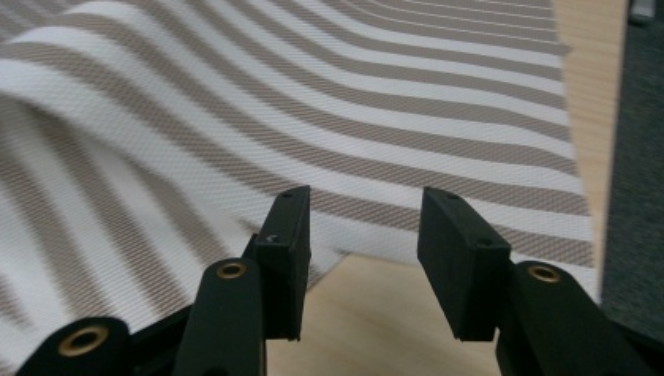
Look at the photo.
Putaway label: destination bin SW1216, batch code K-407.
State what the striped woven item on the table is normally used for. Covering or protecting a tabletop
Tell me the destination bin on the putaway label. The destination bin is SW1216.
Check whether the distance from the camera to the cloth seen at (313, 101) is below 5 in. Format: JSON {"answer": false}
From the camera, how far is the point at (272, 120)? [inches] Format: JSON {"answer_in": 7.4}
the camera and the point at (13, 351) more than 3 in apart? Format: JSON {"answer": true}
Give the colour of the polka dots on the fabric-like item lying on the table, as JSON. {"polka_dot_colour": null, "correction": "The item has no polka dots; it has stripes in white and greyish brown."}
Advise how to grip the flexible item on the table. Pinch a raised fold or edge gently
